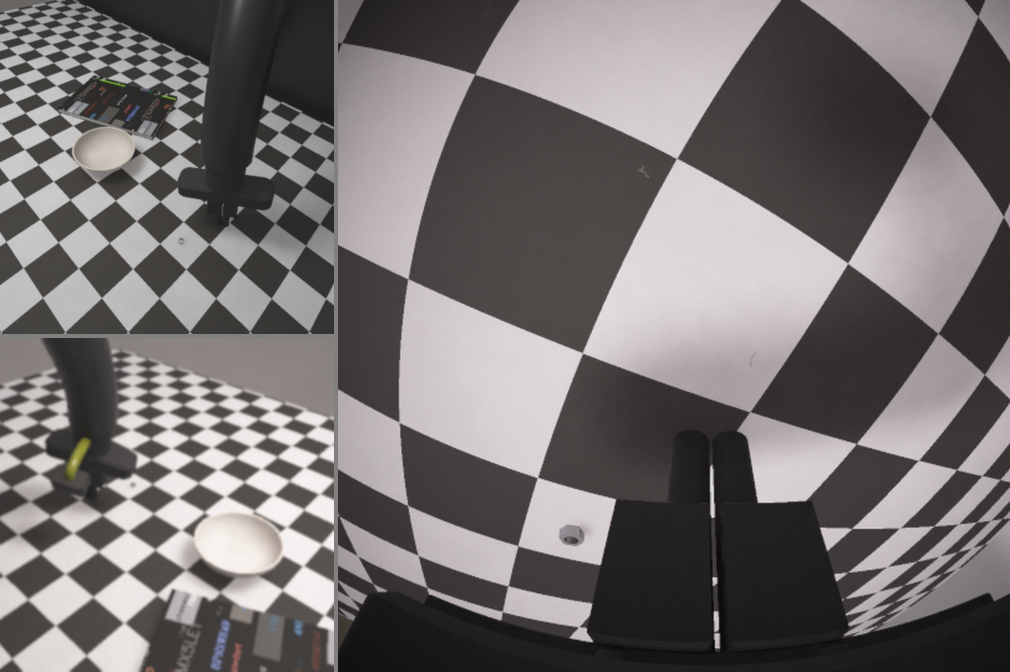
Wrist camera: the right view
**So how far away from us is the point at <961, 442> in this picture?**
Approximately 15.0 cm

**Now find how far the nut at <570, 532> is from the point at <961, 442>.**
Approximately 21.0 cm

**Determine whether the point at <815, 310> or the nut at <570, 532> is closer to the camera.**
The point at <815, 310>

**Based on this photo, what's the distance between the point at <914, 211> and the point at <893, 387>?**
Approximately 6.9 cm

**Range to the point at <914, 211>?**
Approximately 8.9 cm

